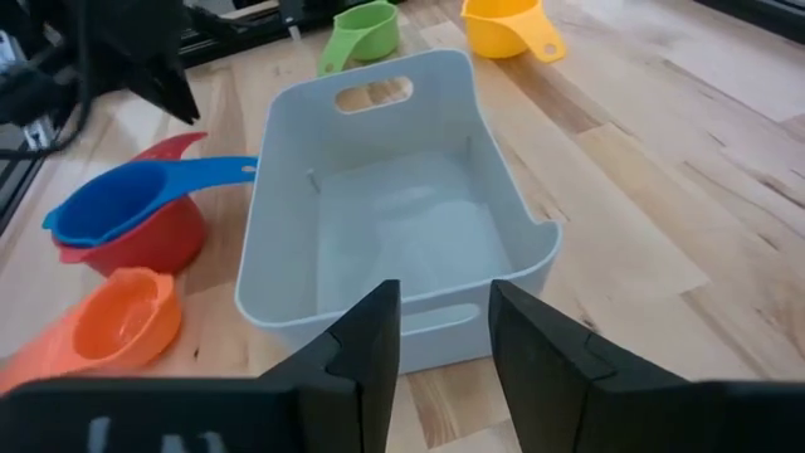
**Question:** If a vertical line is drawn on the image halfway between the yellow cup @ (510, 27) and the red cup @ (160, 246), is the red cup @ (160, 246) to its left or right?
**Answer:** left

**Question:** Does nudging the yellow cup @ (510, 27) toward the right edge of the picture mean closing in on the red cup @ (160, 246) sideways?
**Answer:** no

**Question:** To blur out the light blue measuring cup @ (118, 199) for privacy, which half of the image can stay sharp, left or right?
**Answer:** right

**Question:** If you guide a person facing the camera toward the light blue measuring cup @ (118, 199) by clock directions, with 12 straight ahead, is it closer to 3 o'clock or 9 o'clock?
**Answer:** 3 o'clock

